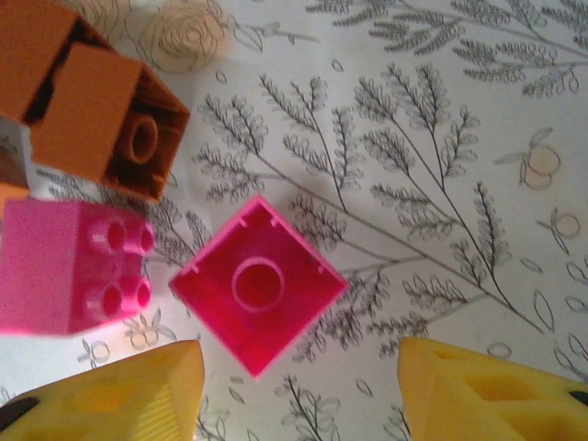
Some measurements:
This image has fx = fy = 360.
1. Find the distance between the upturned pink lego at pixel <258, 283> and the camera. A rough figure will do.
9 centimetres
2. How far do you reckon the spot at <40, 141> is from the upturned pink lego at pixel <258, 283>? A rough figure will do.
6 centimetres
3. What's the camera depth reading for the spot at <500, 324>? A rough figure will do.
10 centimetres
